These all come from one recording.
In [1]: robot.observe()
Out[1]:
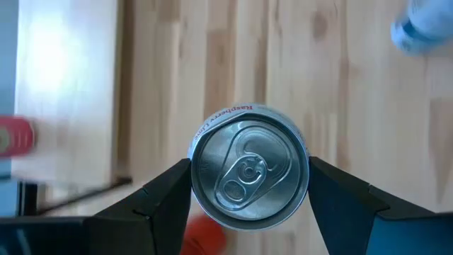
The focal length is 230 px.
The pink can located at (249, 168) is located 9 millimetres from the end effector's fingertips.
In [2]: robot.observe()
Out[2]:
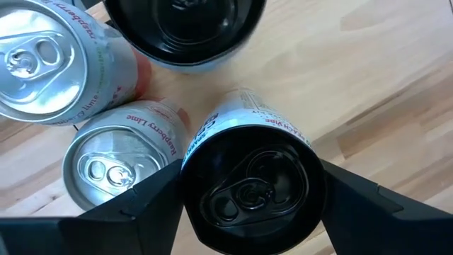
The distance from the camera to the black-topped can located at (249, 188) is 84 millimetres.
